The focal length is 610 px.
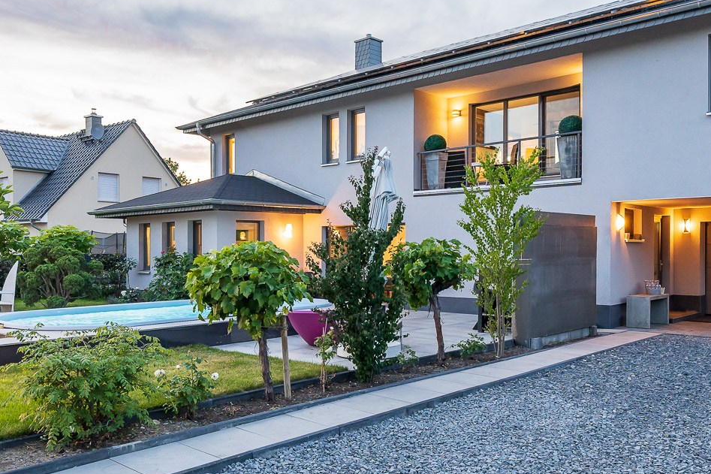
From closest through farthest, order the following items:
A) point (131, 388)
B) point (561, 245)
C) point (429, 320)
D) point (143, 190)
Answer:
point (131, 388) → point (561, 245) → point (429, 320) → point (143, 190)

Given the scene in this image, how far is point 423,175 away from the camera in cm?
1638

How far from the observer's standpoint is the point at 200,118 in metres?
20.6

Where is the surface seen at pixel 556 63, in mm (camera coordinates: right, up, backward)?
(4339, 3863, -14315)

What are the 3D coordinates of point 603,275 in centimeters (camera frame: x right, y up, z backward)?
(506, -80, -1373)

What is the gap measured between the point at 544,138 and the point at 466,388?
9.38 metres

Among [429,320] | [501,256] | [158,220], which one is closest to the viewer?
[501,256]

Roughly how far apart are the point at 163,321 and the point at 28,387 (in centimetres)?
567

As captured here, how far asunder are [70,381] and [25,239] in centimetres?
179

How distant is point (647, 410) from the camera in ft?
23.4

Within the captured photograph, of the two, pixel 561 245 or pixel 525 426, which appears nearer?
pixel 525 426

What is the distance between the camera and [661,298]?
1442 centimetres

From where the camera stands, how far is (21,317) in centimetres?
1100

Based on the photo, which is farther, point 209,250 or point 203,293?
point 209,250

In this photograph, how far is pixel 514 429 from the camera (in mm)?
6230

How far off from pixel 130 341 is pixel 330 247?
2847mm

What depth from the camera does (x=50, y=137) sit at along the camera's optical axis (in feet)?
91.8

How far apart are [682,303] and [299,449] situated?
583 inches

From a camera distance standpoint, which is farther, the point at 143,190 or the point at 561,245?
the point at 143,190

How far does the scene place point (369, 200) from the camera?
723cm

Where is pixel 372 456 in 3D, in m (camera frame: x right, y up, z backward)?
(0.10, -1.86, -5.27)

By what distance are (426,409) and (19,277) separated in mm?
14349

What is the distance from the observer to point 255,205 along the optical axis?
52.3 ft
